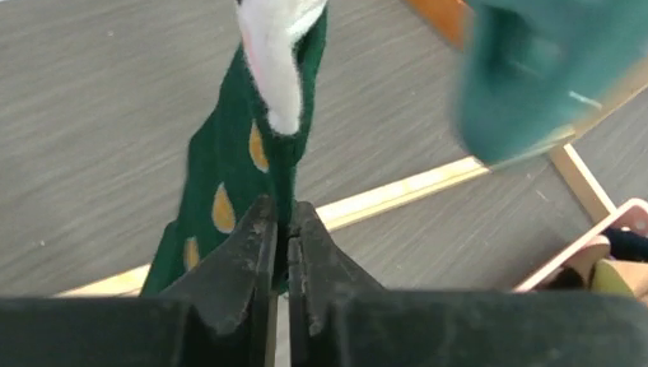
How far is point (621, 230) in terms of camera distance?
520mm

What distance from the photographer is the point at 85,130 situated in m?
0.442

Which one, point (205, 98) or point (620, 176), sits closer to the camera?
point (205, 98)

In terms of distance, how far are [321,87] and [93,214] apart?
25.8 centimetres

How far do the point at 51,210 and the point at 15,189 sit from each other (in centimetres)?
3.1

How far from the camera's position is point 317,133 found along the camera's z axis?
0.529 meters

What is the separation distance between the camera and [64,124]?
437 mm

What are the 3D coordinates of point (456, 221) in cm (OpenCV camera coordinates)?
(12.6, 3.5, 54.0)

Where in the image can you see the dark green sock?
(224, 168)

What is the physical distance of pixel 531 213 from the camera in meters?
0.582

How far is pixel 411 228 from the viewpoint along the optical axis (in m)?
0.517

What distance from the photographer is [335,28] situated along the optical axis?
60.8 centimetres

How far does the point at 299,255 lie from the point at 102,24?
47.3cm

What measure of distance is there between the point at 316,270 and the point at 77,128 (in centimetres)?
40.5

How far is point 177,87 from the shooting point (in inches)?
19.49

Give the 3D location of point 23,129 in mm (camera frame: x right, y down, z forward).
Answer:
(-240, -43, 422)

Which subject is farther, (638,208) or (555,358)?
(638,208)

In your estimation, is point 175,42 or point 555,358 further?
point 175,42
